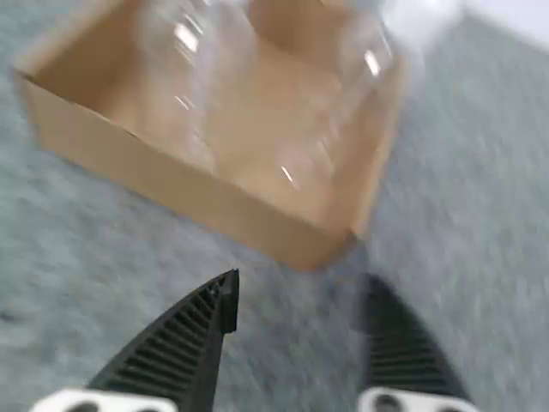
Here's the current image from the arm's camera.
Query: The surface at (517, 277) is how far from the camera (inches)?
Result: 9.4 in
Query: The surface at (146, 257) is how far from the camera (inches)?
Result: 7.2 in
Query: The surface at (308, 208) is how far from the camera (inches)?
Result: 8.7 in
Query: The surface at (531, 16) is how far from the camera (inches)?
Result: 15.0 in
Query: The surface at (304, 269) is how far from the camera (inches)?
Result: 7.9 in
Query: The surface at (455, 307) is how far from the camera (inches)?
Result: 8.6 in
